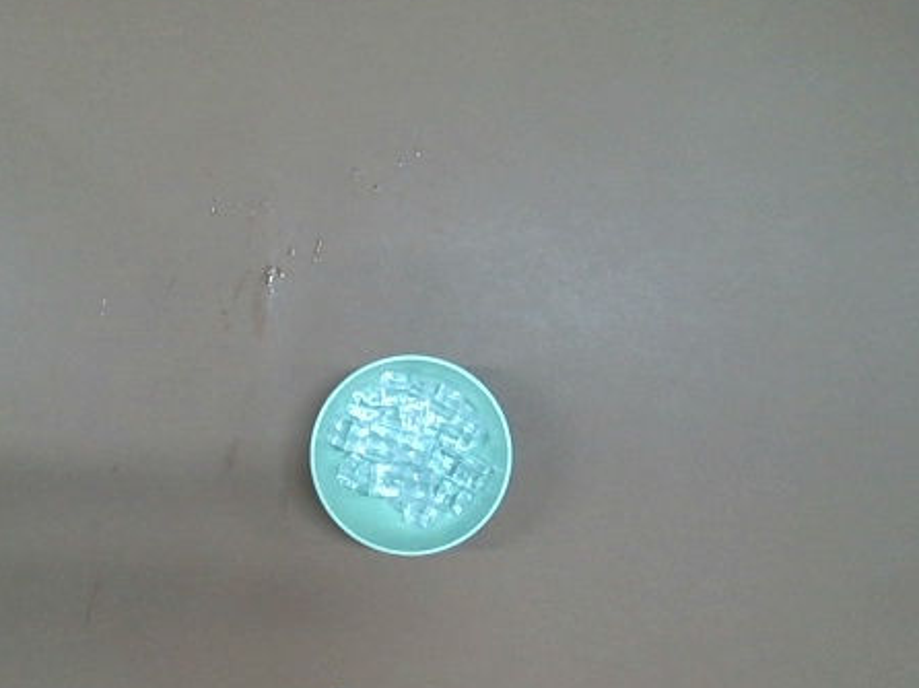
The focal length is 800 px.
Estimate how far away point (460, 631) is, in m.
0.600
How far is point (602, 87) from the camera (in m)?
0.546
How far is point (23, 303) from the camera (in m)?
0.579
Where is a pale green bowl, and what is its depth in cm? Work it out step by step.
Pixel: (369, 520)
Endpoints: (322, 499), (501, 410)
Apparent span = sqrt((501 - 322)^2 + (499 - 410)^2) = 200 px
True span: about 13.6 cm
Depth = focal length * true span / apparent span = 800 * 13.6 / 200 = 54.4 cm
